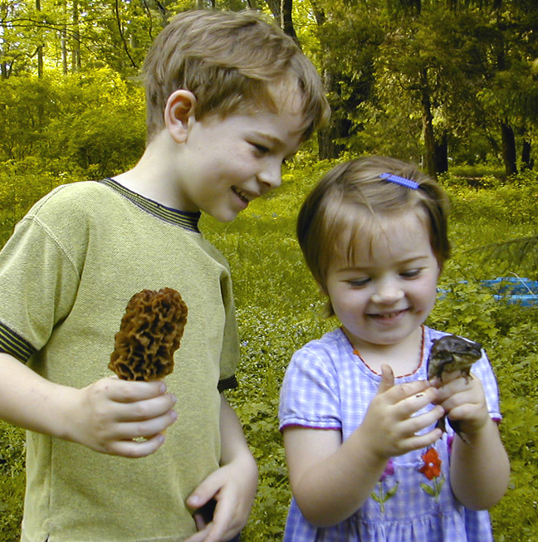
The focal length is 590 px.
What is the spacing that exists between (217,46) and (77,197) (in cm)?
62

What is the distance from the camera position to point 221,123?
1.60 m

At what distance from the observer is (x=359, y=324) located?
1641 millimetres

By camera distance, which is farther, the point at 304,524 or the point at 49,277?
the point at 304,524

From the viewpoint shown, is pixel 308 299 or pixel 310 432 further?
pixel 308 299

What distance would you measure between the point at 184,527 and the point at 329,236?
85 centimetres

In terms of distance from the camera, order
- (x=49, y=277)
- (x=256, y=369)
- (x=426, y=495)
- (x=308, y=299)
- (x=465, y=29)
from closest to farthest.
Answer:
(x=49, y=277), (x=426, y=495), (x=256, y=369), (x=308, y=299), (x=465, y=29)

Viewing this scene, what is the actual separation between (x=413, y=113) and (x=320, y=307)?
13936 millimetres

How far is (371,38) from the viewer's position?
16781mm

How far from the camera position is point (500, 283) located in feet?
16.6

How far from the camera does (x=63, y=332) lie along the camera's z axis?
1.38m

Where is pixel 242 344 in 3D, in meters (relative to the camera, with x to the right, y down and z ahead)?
(-0.20, 0.56, 4.50)

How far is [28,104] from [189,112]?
46.7 ft

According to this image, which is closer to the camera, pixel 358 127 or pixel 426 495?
pixel 426 495

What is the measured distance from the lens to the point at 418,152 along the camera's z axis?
19156 millimetres

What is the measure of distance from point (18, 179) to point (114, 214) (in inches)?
391

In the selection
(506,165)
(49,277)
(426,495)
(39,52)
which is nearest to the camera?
(49,277)

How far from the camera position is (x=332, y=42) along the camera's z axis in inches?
662

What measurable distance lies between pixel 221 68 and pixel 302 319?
11.3 ft

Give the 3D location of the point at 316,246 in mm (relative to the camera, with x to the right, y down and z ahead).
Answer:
(140, -73, 1745)

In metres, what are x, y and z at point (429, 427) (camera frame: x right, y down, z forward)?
(0.44, 0.43, 1.61)

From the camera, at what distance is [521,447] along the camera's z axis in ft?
9.53

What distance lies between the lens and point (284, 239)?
332 inches
